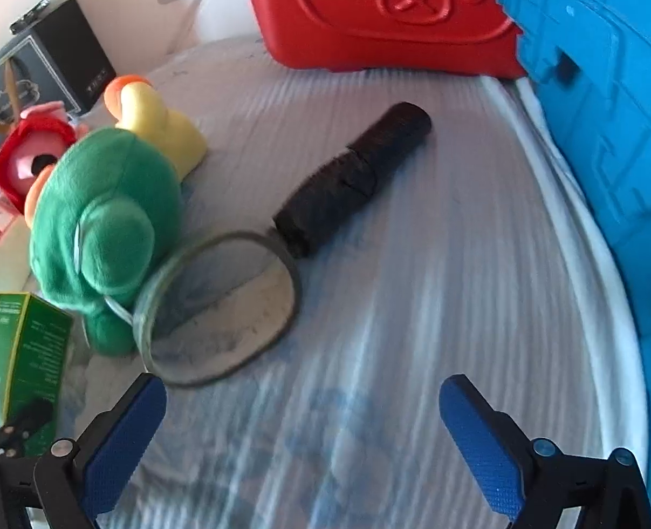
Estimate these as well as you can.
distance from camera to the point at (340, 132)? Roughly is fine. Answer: 25 cm
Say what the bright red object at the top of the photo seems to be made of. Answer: Plastic
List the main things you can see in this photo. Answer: Magnifying glass, plush toys, green box, red case, blue plastic object, black speaker-like box, striped fabric, gripper jaws
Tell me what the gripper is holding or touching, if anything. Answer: Nothing; its jaws are empty
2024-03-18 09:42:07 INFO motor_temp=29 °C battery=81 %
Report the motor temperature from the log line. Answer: 29 °C
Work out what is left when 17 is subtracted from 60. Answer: Subtracting 17 from 60 leaves 43.
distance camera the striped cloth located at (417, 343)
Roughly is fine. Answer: 17 cm
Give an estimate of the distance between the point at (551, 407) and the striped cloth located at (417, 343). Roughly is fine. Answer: 9 cm
